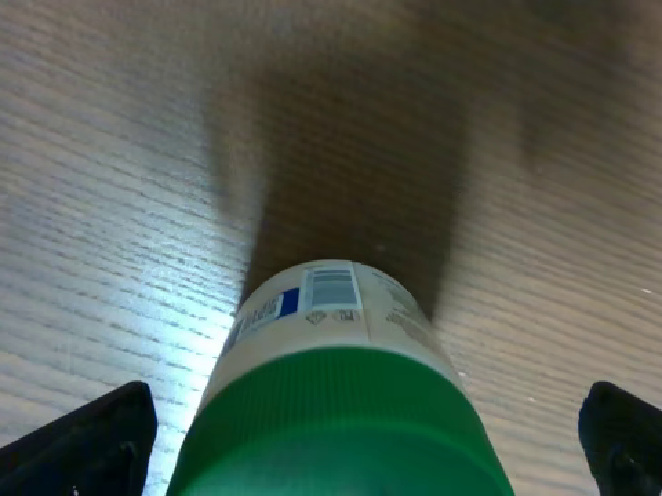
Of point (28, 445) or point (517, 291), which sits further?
point (517, 291)

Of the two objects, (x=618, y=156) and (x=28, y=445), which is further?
(x=618, y=156)

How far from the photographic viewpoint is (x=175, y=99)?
132 mm

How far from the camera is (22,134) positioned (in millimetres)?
133

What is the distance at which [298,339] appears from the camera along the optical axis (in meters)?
0.093

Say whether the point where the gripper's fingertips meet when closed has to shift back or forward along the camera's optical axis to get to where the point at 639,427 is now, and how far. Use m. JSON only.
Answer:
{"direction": "back", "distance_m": 0.023}

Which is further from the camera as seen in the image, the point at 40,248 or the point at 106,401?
the point at 40,248

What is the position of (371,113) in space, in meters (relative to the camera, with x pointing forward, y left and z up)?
(0.135, -0.012, 0.041)

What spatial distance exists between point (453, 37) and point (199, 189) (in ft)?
0.290

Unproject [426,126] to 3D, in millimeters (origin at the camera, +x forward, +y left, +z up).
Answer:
(137, -30, 38)

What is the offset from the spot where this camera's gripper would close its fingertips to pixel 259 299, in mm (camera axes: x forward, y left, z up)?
(31, 26, 19)

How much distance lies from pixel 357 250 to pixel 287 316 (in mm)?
49

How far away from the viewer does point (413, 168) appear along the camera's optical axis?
0.140m

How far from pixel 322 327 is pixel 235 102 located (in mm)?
74

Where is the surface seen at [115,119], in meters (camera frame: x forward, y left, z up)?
(0.133, 0.062, 0.037)

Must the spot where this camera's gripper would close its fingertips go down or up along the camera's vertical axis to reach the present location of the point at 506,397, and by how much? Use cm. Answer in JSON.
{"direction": "down", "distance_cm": 2.4}

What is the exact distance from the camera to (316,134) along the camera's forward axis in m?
0.136

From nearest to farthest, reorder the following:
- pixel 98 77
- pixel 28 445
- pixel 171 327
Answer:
pixel 28 445 → pixel 98 77 → pixel 171 327

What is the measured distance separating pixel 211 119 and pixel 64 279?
0.069 metres

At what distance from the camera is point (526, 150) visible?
14.0cm

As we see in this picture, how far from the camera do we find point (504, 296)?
0.154 metres

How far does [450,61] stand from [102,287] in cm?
12.9

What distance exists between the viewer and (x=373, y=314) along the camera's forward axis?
4.06 inches

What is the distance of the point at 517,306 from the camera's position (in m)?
0.156

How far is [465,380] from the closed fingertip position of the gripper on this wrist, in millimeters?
83

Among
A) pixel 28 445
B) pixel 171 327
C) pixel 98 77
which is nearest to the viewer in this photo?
pixel 28 445

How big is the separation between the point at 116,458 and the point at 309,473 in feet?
0.136
